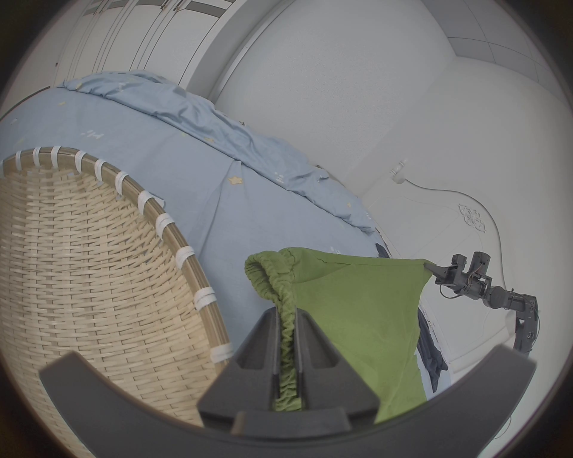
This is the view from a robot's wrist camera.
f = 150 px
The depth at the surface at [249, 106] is 42.5 inches.
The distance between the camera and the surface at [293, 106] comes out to 44.2 inches.
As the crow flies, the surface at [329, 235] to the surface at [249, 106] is 51.4 inches.
